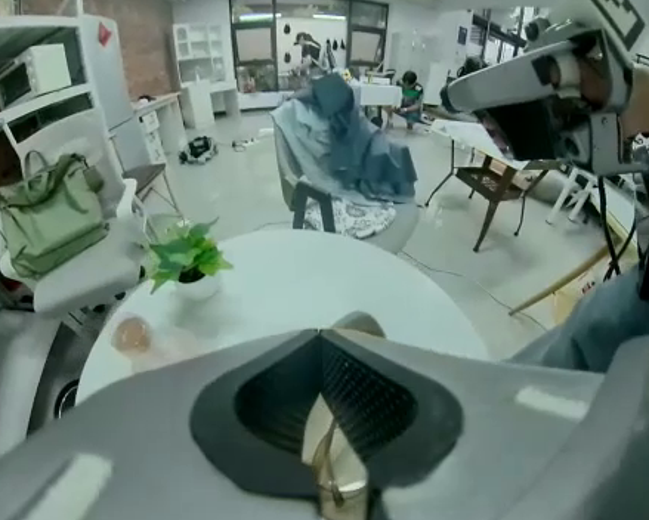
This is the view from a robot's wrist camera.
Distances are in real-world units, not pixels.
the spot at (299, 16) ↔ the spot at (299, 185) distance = 181.8 in
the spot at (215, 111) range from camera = 131.8 in
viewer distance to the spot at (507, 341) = 34.7 in
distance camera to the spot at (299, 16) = 100.9 in
